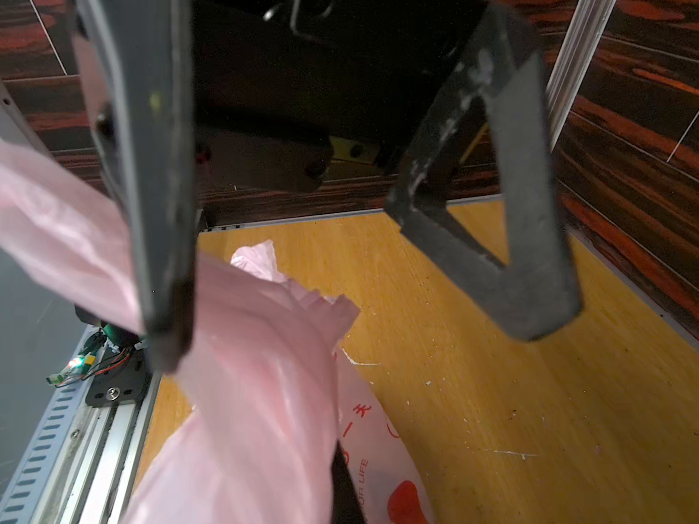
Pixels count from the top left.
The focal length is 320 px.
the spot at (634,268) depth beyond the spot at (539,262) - 500 mm.
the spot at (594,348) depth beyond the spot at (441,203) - 353 mm.
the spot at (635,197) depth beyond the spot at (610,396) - 144 mm.
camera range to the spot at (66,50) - 472 mm.
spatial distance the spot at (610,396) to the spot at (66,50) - 887 mm.
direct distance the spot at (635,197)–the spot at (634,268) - 105 mm.
